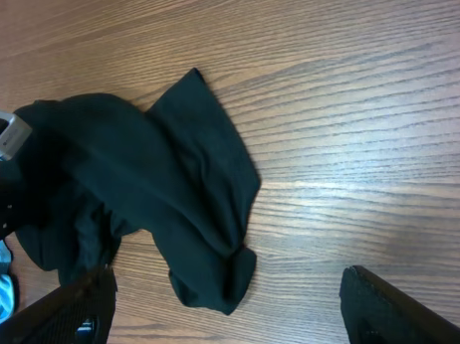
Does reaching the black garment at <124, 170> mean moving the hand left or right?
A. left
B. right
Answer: A
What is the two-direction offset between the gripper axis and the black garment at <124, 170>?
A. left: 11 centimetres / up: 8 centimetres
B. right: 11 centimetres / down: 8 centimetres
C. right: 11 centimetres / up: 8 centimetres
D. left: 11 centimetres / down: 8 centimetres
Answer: D
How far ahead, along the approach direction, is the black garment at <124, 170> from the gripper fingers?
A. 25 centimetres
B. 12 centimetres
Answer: A
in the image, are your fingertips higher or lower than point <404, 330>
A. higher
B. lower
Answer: A
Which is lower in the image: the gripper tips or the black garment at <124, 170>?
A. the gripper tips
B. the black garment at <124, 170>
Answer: A
